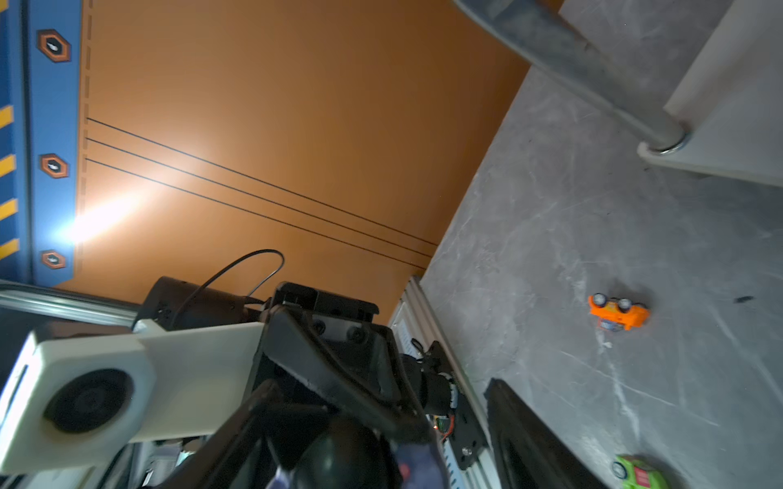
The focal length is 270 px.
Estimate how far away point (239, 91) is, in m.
0.522
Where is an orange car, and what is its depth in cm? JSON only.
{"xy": [621, 313], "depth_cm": 27.8}
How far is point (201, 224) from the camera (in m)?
0.609
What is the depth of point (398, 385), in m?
0.110
